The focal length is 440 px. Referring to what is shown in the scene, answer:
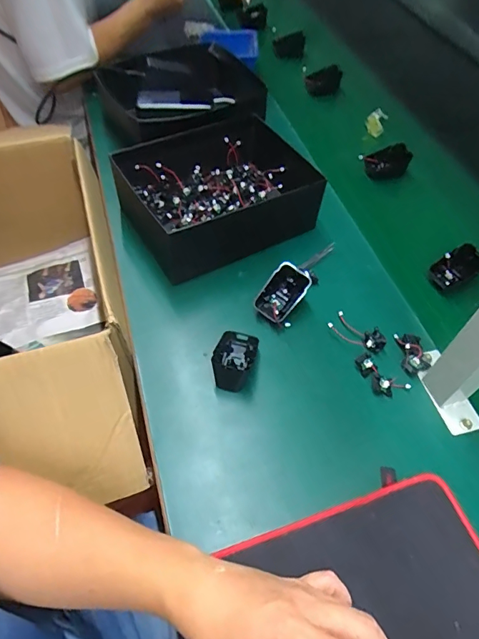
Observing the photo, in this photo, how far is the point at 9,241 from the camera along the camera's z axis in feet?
2.355

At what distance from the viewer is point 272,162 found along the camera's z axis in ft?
2.143

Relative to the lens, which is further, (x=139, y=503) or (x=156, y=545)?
(x=139, y=503)

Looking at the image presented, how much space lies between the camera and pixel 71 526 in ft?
1.162

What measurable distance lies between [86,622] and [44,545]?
0.186 m

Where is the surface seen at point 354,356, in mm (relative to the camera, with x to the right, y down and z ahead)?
(135, 43, 512)

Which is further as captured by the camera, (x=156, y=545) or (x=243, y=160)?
(x=243, y=160)

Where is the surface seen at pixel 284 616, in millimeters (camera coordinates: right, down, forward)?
(32, 208, 307)

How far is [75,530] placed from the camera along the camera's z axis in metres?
0.351

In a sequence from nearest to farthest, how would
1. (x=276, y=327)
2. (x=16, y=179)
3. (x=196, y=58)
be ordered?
(x=276, y=327), (x=16, y=179), (x=196, y=58)

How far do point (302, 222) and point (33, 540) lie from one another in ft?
1.563

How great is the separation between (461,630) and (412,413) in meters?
0.193

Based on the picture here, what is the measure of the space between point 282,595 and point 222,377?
8.53 inches

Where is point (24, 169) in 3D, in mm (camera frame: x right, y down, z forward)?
(-294, -206, 599)

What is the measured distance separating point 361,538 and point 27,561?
0.941ft

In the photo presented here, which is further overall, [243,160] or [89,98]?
[89,98]

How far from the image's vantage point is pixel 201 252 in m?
0.554

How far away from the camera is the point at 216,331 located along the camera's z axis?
0.531 m

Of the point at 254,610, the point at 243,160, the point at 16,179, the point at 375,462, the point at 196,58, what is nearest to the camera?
the point at 254,610

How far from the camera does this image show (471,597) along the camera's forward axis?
0.381 meters

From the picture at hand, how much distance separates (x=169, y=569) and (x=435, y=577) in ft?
0.780

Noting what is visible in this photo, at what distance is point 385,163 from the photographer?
2.322 ft

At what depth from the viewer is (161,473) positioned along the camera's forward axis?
17.22 inches
